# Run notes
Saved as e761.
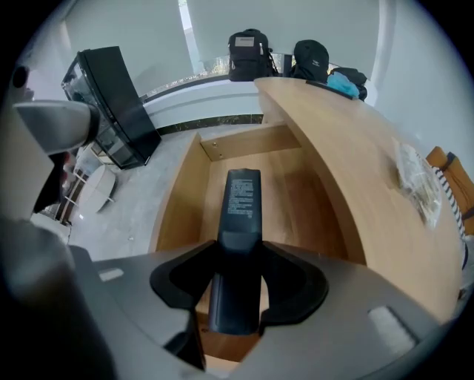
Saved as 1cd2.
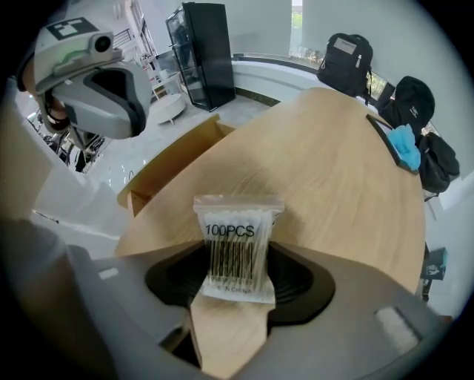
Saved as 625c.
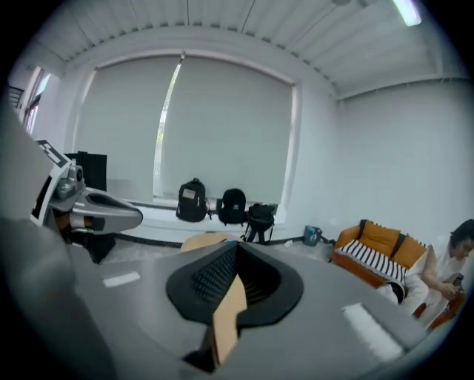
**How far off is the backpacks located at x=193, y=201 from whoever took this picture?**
1.176 metres.

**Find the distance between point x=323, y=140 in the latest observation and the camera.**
1.513 metres.

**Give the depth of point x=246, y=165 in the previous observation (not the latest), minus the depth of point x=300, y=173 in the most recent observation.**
-1.341 metres.

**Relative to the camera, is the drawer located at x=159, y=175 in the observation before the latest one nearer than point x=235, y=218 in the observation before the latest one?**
No.

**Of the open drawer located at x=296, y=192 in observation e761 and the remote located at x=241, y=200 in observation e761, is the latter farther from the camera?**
No.

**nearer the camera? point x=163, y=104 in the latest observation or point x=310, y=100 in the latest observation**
Point x=163, y=104 in the latest observation.

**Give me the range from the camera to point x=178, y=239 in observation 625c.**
1.200 metres.

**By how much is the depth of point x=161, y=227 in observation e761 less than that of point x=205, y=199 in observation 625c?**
1.190 metres.

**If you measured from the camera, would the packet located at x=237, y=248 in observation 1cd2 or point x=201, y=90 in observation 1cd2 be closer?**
The packet located at x=237, y=248 in observation 1cd2.

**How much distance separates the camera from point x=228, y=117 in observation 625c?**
1.297 metres.

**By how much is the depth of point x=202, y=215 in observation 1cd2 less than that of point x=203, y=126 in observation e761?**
0.931 metres.

